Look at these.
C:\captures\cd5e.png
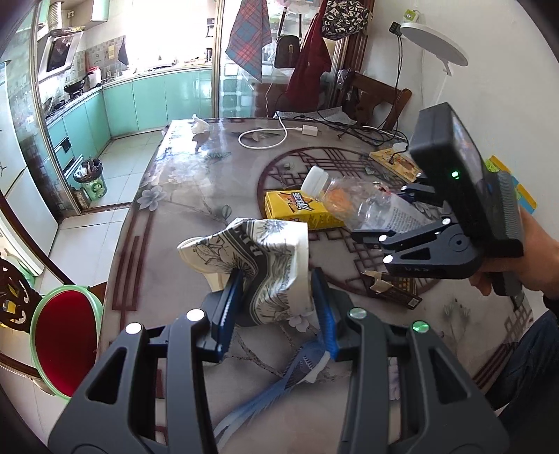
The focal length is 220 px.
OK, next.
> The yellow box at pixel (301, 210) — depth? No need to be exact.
Estimated at 308 mm.
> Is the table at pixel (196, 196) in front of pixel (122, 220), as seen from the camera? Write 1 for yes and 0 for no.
1
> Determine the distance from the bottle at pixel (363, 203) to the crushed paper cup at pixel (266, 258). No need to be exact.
Close to 132 mm.
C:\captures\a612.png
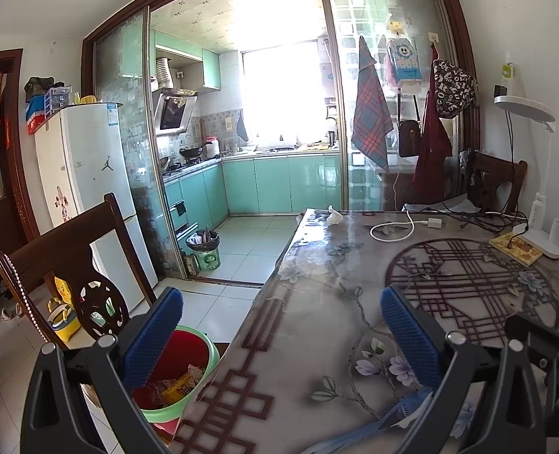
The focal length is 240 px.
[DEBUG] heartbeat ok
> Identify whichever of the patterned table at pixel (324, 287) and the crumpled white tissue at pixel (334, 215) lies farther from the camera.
Looks like the crumpled white tissue.
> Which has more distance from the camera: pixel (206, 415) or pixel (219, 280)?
It would be pixel (219, 280).
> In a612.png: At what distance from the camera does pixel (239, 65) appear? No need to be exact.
2834 mm from the camera.
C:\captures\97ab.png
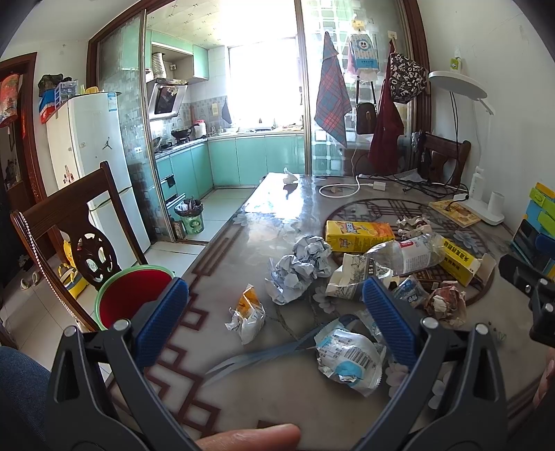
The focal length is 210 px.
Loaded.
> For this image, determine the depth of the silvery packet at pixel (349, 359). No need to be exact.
Maybe 173 mm.
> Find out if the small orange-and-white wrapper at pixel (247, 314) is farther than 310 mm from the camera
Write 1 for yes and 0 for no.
0
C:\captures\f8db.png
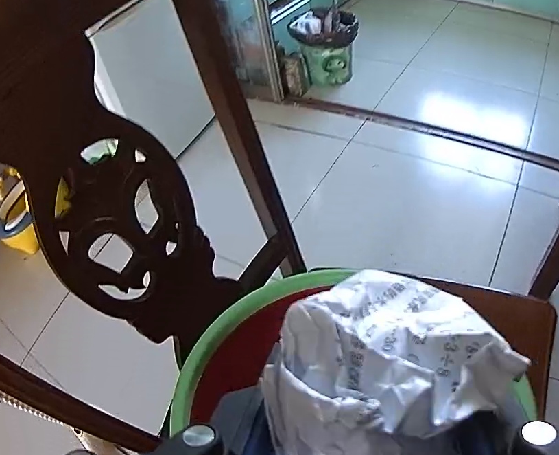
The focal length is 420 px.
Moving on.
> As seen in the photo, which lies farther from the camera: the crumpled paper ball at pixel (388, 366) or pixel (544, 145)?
That's pixel (544, 145).
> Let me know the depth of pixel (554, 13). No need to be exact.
I'd say 1855 mm.
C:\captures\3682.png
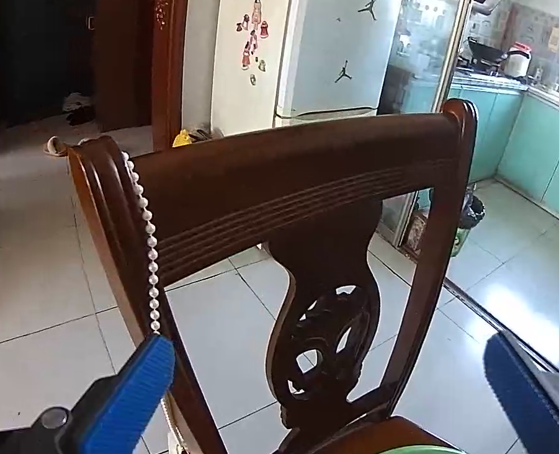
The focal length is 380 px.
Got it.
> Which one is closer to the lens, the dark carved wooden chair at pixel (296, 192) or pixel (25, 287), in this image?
It's the dark carved wooden chair at pixel (296, 192).
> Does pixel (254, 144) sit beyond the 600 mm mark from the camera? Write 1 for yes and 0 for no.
0
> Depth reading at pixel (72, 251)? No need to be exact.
That's 1523 mm.
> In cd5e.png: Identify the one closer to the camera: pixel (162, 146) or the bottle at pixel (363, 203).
The bottle at pixel (363, 203) is the nearer one.
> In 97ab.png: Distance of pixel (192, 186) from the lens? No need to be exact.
Approximately 2516 mm.
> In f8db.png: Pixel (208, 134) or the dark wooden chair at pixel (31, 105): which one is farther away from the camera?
Pixel (208, 134).
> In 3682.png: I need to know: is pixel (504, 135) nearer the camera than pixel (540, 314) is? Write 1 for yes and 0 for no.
0
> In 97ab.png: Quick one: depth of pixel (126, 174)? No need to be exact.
I'd say 1427 mm.
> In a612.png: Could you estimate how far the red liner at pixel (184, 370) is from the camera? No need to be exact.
About 516 mm.
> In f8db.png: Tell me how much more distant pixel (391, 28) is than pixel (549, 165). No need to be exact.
Pixel (391, 28) is 796 mm farther back.
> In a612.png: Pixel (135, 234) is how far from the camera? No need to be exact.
It's 1564 mm away.
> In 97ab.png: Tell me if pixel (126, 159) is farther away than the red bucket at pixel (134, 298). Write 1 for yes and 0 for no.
1
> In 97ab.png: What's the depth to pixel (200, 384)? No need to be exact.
About 177 mm from the camera.
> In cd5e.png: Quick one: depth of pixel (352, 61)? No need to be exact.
Estimated at 900 mm.
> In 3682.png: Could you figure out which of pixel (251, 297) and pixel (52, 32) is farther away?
Pixel (52, 32) is farther.
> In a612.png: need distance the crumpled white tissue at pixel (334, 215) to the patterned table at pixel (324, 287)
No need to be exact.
About 316 mm, straight-line.
